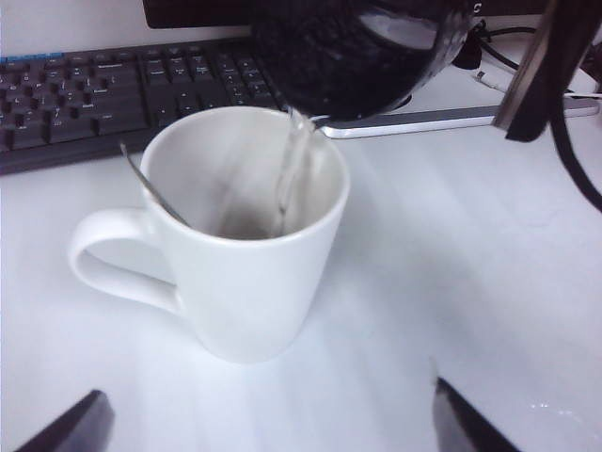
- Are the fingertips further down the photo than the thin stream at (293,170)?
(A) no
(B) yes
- B
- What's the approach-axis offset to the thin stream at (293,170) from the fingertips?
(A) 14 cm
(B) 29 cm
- A
